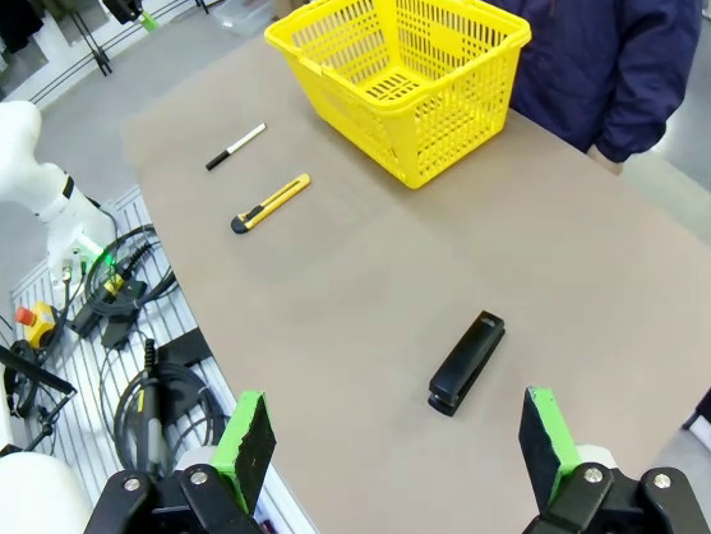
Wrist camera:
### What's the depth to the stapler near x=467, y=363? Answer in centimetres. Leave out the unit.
46.7

